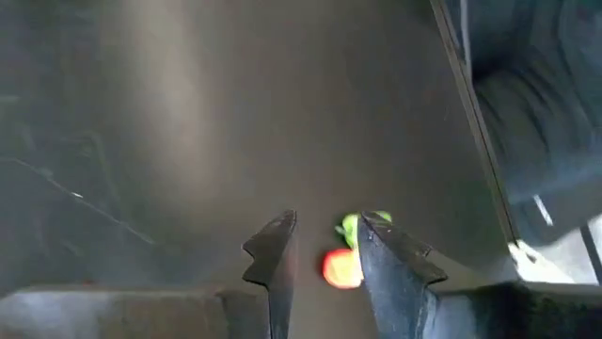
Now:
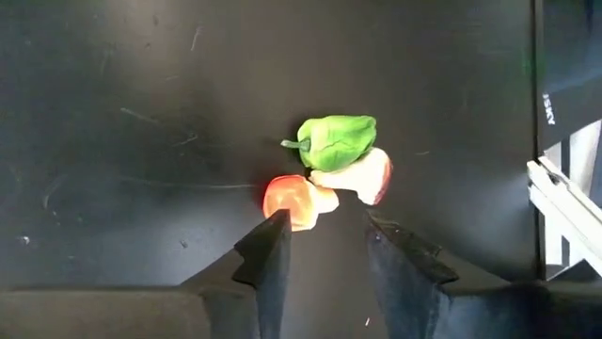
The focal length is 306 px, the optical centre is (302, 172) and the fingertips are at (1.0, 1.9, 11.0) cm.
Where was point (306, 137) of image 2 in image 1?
[348, 224]
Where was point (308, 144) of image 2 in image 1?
[350, 229]
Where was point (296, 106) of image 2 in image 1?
[339, 208]
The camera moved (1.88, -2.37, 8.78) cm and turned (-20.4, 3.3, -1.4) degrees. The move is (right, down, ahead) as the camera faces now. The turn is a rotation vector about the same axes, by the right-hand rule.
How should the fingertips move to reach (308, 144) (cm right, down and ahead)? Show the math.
Match in image 1: (350, 229)
Lens distortion: small
Corrected for the turn = (350, 229) rotated by (20.4, -3.3, 1.4) degrees = (332, 120)
Parallax in x = 332 − 308 = 24 px
Pixels from centre = 332 − 302 = 30 px
Depth = (focal length × move right − pixels from centre × move ahead) / parallax = (306 × 1.88 − 30 × 8.78) / 24 = (575.28 − 263.4) / 24 = 311.88 / 24 = 13.0 cm
Right of the camera = (x − centre x) × depth / focal length = (308 − 302) × 13.0 / 306 = 0.3 cm
Down from the camera = (y − centre y) × depth / focal length = (144 − 172) × 13.0 / 306 = -1.2 cm
Offset = (right, down, depth) − fingertips = (0.3, -1.2, 13.0) − (1.0, 1.9, 11.0) = (-0.7, -3.1, 2.0) cm
Between the fingers? no
